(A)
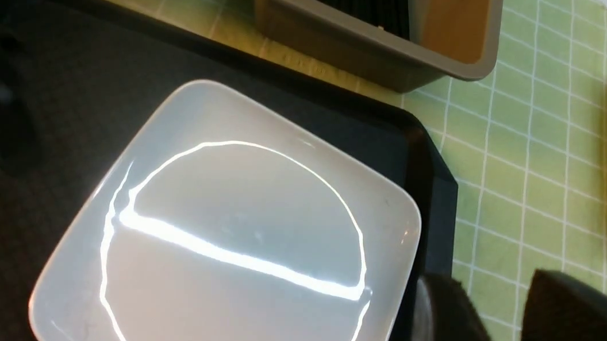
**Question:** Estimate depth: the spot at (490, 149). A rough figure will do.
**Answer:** 53 centimetres.

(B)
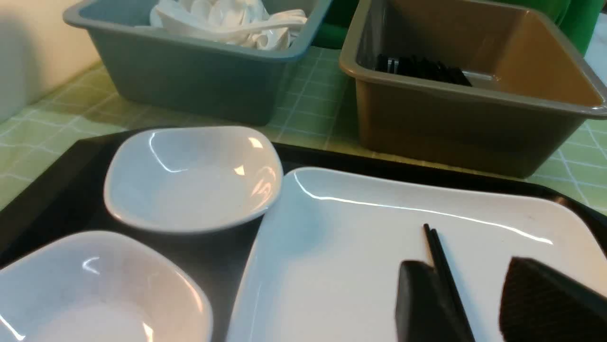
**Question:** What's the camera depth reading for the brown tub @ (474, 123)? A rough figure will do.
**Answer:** 38 centimetres.

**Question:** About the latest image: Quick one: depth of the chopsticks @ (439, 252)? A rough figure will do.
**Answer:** 31 centimetres.

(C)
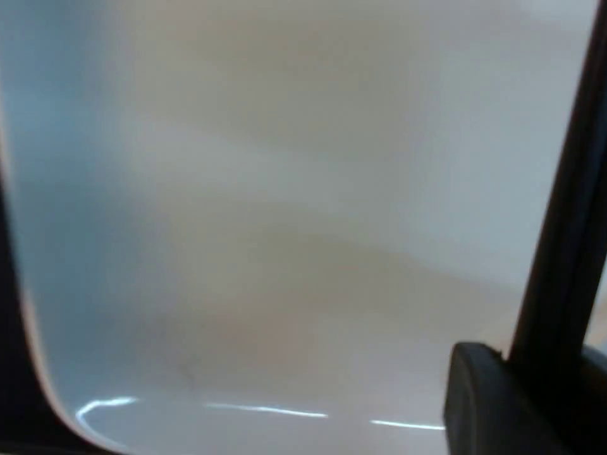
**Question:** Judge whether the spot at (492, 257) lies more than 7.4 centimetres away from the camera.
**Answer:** Yep.

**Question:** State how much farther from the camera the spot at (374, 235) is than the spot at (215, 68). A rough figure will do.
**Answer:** 3 centimetres.

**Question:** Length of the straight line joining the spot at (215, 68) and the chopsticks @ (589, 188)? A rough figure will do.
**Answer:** 8 centimetres.

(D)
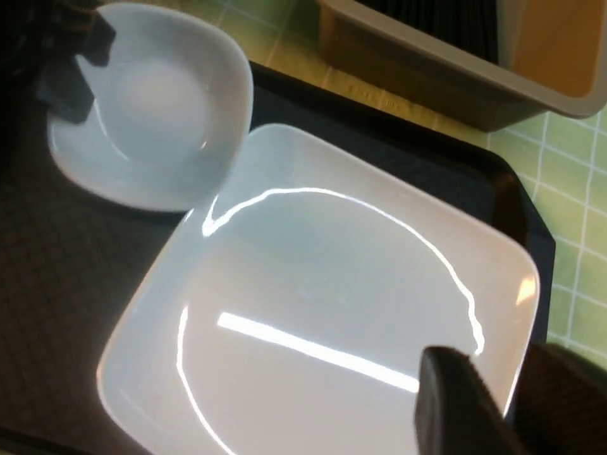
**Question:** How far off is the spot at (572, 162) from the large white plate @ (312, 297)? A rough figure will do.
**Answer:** 27 centimetres.

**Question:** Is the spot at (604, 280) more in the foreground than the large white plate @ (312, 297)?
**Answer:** Nope.

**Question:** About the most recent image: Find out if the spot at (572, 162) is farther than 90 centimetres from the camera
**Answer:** Nope.

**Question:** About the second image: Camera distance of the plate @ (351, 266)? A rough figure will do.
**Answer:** 30 centimetres.

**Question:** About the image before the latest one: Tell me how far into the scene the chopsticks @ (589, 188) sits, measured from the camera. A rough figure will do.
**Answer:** 9 centimetres.

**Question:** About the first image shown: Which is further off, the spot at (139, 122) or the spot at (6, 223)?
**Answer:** The spot at (139, 122).

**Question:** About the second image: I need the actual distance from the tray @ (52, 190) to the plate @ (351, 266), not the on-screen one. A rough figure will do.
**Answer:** 22 centimetres.

